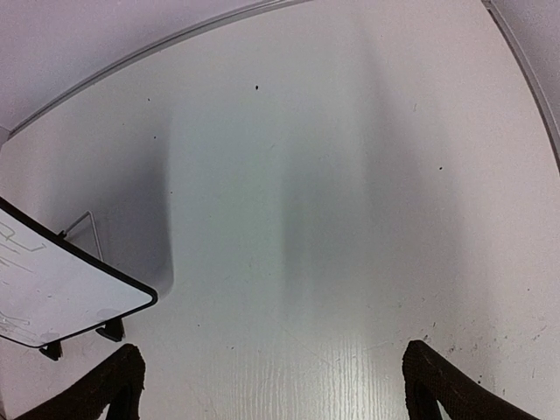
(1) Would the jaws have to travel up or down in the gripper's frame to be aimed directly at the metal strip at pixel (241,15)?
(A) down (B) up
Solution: B
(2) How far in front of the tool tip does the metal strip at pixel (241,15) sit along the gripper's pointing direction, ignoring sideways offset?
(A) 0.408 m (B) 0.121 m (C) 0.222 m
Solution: A
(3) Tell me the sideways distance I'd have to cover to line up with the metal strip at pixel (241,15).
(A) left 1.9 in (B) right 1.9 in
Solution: A
